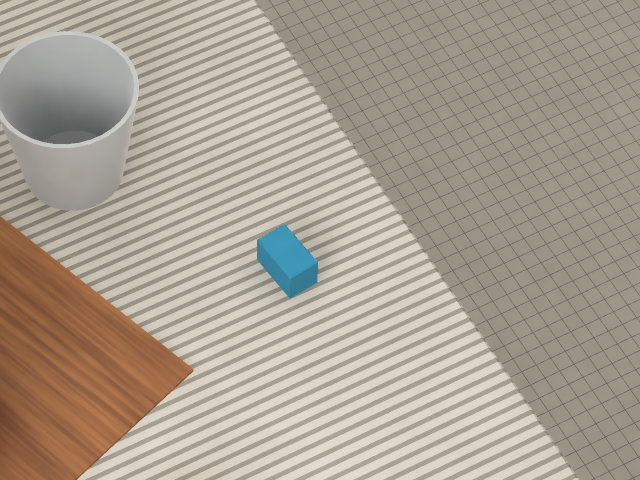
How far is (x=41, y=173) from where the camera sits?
153.8cm

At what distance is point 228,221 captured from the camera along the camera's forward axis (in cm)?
157.7

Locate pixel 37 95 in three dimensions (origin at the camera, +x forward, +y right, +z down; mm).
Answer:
(1576, -181, -93)

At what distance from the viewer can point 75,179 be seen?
1539 millimetres

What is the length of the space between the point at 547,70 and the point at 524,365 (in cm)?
38.9

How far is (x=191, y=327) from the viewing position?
1.53 meters

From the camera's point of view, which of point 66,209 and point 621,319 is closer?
point 66,209

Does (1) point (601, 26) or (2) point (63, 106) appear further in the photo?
(1) point (601, 26)

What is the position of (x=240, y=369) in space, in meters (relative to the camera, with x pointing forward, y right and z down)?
(1.516, -0.049, 0.080)

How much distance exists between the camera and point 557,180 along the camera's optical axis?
8.786ft

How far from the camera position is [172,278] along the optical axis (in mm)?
1552

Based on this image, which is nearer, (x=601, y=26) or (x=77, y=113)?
(x=77, y=113)

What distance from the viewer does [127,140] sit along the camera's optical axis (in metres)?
1.55

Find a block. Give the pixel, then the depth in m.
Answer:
[287, 261], 1.531 m

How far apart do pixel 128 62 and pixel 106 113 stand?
0.06 m

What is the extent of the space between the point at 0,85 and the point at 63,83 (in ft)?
0.19

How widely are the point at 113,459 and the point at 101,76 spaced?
0.25 metres

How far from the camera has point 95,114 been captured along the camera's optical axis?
159.5 centimetres
